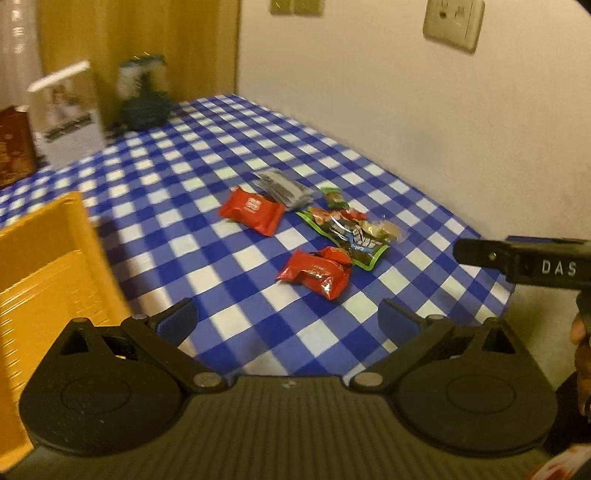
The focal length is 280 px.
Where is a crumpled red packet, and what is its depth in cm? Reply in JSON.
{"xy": [318, 271], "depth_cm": 24.6}
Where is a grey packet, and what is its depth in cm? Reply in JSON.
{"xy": [283, 187], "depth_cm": 35.4}
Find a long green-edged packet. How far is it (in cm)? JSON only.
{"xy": [345, 235], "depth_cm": 30.1}
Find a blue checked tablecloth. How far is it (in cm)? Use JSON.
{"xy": [155, 207], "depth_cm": 33.8}
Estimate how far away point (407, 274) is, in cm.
28.8
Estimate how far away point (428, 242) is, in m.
0.328
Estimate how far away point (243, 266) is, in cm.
28.1
